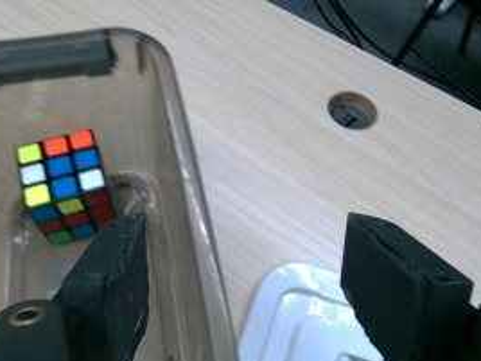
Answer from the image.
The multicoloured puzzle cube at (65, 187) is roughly 54 millimeters across.
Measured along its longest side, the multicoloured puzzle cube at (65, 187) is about 76 millimeters.
